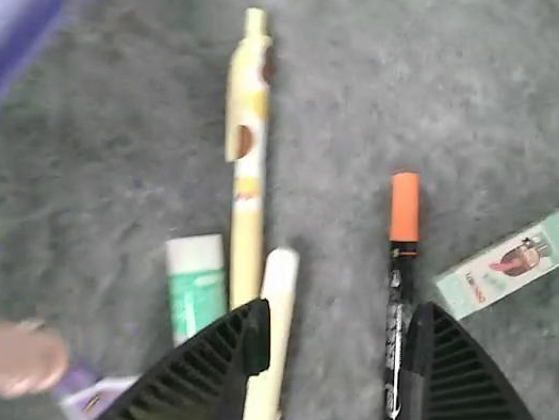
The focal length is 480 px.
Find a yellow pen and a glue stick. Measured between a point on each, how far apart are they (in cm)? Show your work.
Yellow pen: at (245, 140), depth ≈ 18.8 cm
Glue stick: at (196, 289), depth ≈ 18.3 cm
Offset across the image ≈ 6.1 cm
Depth offset = 18.8 − 18.3 = 0.5 cm
Distance = √(offset across the image² + depth offset²) = √(6.1² + 0.5²) = 6.1 cm
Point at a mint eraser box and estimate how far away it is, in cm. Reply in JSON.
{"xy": [519, 259], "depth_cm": 17.3}
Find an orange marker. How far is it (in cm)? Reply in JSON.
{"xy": [398, 289], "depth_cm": 18.4}
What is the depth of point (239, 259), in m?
0.19
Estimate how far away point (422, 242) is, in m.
0.19
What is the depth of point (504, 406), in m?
0.09
